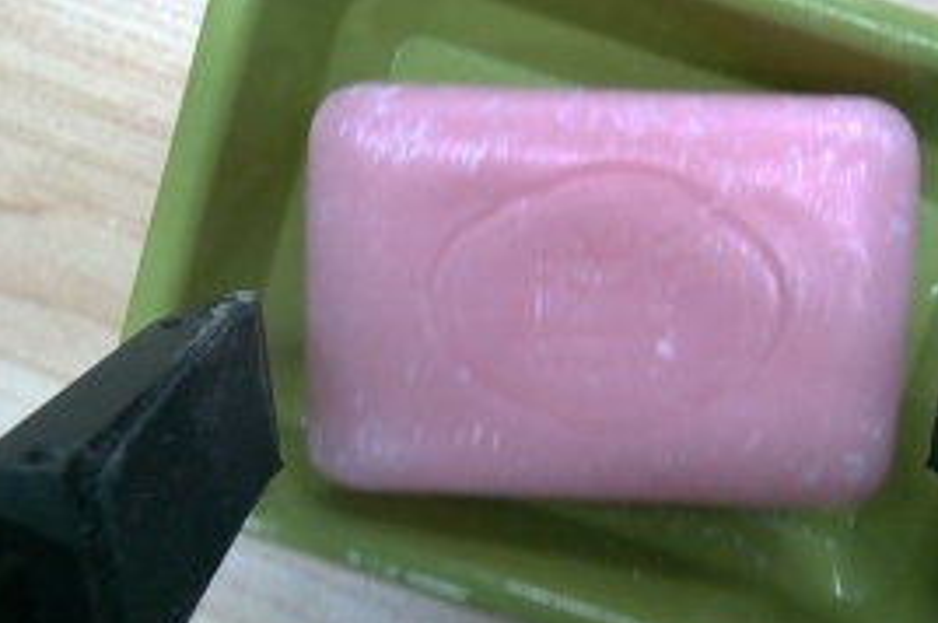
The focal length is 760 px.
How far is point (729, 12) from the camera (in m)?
0.09
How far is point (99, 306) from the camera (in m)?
0.13
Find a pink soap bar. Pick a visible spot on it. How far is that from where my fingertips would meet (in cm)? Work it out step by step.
Where the fingertips would meet: pixel (622, 348), depth: about 11.2 cm
Pink soap bar: pixel (610, 295), depth: about 8.8 cm
Forward = object depth - fingertip depth = 8.8 - 11.2 = -2.4 cm
Right of the fingertips: about -0.3 cm
Down from the fingertips: about -0.7 cm
Distance = sqrt(forward^2 + right^2 + down^2) = sqrt((-2.4)^2 + (-0.3)^2 + (-0.7)^2) = 2.5 cm
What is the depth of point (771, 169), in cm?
8.6
